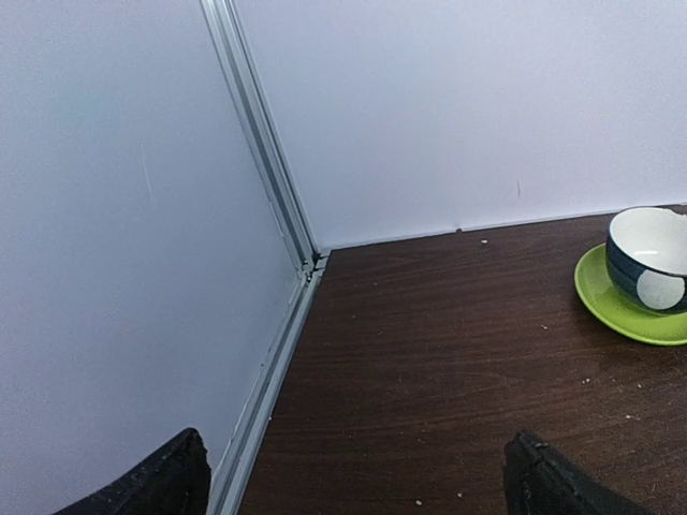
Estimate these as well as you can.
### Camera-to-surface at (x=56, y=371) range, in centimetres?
15.4 cm

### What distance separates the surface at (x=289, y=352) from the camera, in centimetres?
34.6 cm

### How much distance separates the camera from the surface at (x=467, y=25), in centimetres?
34.8 cm

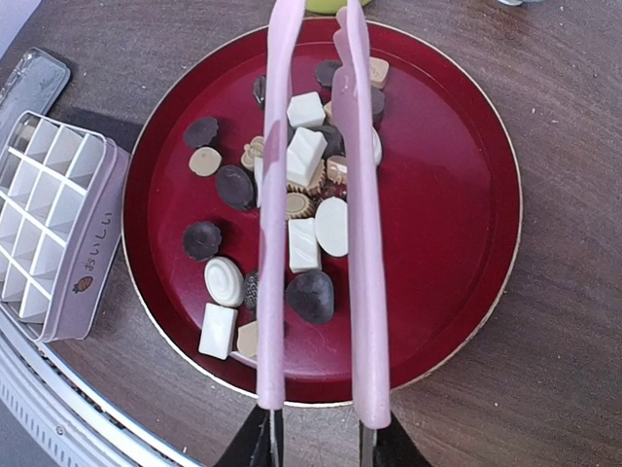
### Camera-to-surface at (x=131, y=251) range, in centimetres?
22.8 cm

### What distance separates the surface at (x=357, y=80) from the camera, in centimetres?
7.8 cm

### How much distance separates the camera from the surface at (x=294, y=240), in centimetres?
21.9 cm

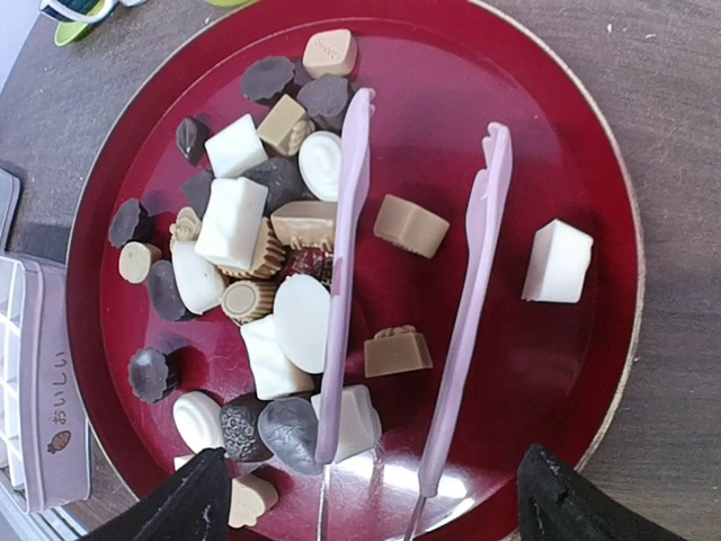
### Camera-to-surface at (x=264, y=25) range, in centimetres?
19.0 cm

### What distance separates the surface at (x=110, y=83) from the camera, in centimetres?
25.8 cm

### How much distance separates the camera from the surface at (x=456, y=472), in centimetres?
13.6 cm

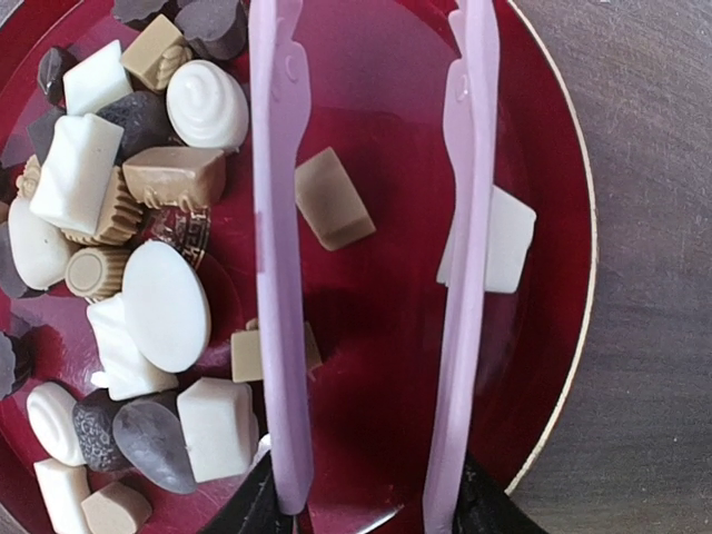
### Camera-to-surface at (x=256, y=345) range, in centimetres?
9.4 cm

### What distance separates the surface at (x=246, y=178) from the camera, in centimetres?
11.8 cm

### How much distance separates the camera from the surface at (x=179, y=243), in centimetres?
11.7 cm

